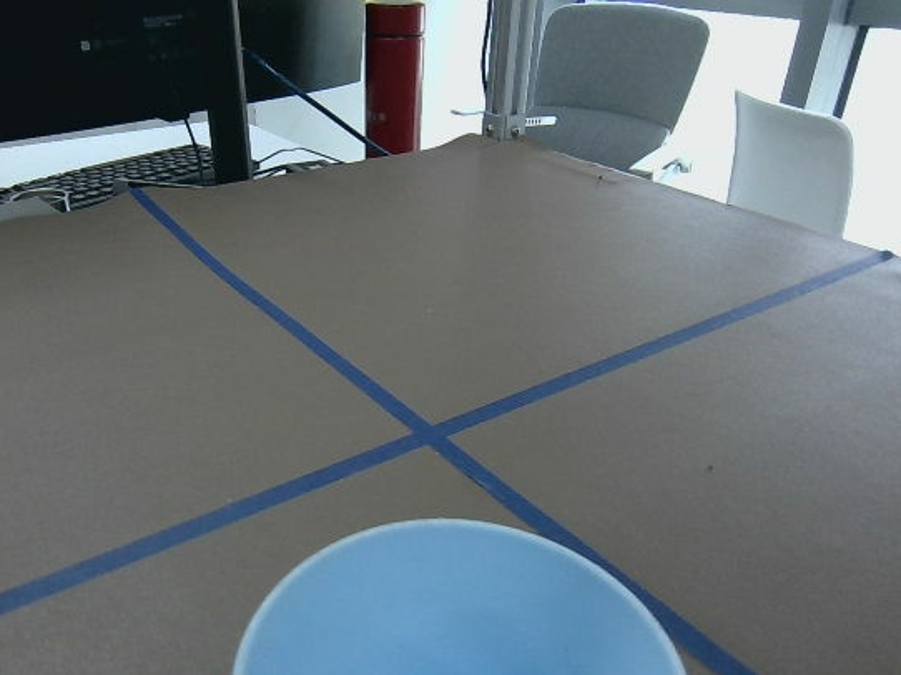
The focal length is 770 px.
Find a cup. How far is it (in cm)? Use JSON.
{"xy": [438, 657], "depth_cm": 20.0}
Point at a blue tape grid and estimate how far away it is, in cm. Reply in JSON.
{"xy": [433, 436], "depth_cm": 34.3}
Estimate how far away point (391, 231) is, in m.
0.57
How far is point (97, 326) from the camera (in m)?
0.43
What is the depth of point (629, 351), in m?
0.41
